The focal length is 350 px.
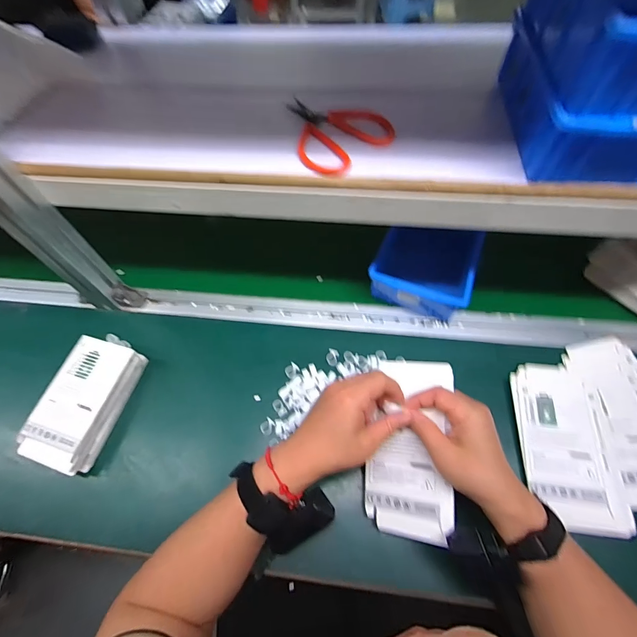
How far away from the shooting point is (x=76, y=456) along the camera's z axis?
1.314 feet

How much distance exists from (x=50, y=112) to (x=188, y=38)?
23.5cm

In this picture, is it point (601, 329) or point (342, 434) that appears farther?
point (601, 329)

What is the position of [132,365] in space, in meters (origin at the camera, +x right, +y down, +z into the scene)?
(-0.245, 0.062, 0.457)

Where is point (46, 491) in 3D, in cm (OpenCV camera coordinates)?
(-33.7, 21.3, 42.9)

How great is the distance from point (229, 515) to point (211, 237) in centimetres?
47.5

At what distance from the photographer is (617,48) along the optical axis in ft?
0.739

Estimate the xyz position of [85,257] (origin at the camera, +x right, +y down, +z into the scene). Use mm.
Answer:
(-310, -81, 459)

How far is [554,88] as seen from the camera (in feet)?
0.928

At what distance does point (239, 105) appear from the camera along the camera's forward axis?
0.589 meters

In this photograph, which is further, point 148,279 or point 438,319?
point 148,279

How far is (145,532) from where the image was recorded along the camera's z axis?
1.322ft

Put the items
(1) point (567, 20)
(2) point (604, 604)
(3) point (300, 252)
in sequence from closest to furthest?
(1) point (567, 20) < (2) point (604, 604) < (3) point (300, 252)

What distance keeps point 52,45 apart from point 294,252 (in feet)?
1.422

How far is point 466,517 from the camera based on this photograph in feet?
1.110

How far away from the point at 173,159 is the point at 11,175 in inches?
10.50

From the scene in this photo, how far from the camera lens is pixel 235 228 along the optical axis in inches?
25.59

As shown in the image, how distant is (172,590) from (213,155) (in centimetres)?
60.7

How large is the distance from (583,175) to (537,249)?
282mm

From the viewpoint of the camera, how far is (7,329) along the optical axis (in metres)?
0.511

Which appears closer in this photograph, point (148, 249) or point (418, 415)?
point (418, 415)

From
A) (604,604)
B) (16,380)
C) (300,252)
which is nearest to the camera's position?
(604,604)

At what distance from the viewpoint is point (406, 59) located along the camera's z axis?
1.727 ft
